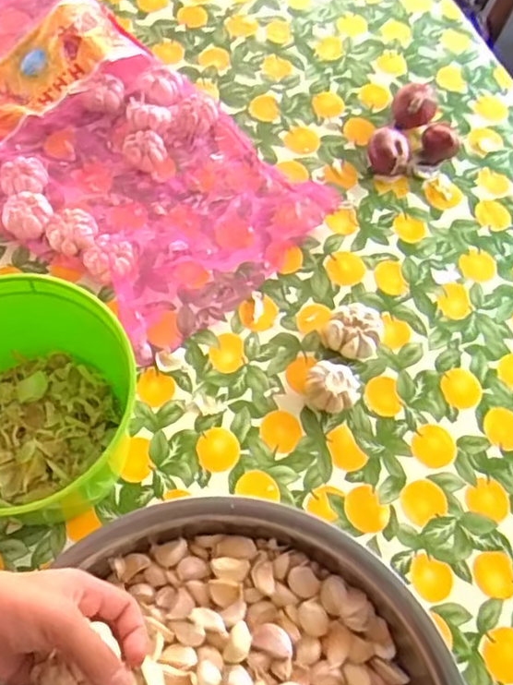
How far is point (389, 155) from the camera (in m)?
0.823
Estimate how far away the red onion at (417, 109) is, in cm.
87.8
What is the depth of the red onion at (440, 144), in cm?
85.5
